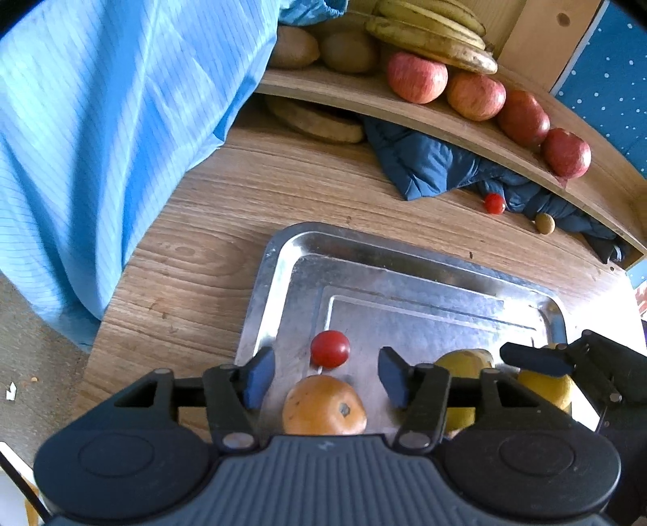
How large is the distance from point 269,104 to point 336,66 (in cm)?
9.2

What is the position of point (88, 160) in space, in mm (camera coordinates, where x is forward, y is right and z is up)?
(144, -164, 81)

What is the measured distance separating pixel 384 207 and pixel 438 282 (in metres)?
0.09

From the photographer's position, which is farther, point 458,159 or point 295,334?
point 458,159

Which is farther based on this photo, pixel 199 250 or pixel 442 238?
pixel 442 238

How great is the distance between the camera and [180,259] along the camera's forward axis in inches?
8.29

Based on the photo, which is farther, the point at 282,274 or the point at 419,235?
the point at 419,235

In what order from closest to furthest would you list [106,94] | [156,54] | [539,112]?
[106,94] → [156,54] → [539,112]

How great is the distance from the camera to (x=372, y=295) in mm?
226

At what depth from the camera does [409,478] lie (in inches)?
1.88

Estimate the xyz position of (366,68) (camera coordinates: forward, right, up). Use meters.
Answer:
(0.257, 0.041, 0.221)

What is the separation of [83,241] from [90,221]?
0.87 inches

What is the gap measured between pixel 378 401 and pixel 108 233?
214mm

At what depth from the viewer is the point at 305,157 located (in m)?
0.29

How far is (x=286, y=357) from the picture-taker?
19.3cm

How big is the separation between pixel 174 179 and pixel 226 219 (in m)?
0.06

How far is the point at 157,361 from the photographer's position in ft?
0.57

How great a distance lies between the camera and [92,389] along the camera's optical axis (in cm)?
15.1

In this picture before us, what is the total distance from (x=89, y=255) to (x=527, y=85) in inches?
19.49

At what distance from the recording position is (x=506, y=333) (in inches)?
9.18

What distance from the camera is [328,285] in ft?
0.73

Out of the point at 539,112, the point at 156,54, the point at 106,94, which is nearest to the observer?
the point at 106,94

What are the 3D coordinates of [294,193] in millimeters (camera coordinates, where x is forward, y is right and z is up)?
(261, -30, 76)
